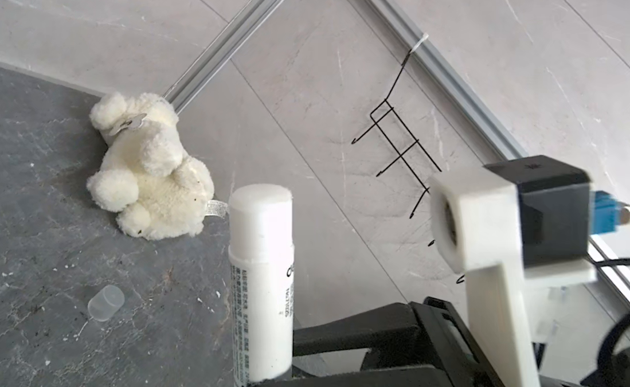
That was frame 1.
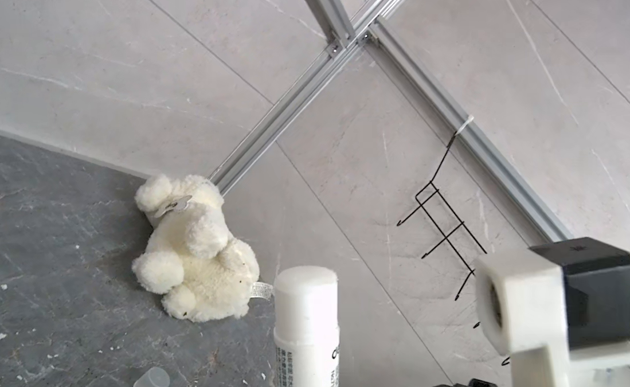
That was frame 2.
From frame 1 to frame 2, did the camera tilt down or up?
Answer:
up
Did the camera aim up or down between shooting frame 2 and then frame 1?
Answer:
down
